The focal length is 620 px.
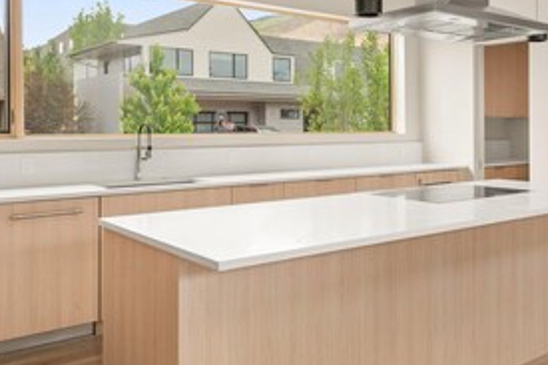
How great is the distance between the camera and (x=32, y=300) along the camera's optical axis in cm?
369

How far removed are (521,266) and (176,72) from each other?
302cm

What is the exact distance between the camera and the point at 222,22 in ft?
17.0

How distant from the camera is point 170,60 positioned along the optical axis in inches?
194

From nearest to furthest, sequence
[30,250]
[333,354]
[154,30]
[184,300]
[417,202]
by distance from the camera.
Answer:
[184,300], [333,354], [417,202], [30,250], [154,30]

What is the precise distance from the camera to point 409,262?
2.64 m

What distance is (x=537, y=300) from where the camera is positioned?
10.6 feet

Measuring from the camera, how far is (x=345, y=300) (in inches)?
97.0

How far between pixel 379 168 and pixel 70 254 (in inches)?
110

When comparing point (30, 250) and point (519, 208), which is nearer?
point (519, 208)

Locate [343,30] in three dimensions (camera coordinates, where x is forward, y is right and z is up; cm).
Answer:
(596, 70, 150)

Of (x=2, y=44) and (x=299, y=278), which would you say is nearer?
(x=299, y=278)

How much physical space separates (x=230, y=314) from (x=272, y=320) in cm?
18

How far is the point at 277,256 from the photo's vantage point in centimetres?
190

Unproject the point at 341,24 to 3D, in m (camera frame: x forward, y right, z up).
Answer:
(5.94, 0.68, 1.56)

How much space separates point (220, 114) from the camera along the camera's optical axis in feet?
16.9

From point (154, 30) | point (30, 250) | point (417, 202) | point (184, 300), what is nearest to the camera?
point (184, 300)

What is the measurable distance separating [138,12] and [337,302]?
10.4 ft

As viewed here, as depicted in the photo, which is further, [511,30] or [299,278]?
[511,30]

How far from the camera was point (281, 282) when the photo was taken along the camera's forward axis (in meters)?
2.29

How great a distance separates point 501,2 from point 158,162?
3237 millimetres

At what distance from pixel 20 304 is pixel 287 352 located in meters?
1.94

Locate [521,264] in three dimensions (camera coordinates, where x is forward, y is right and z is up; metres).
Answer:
(3.12, 1.29, -0.42)
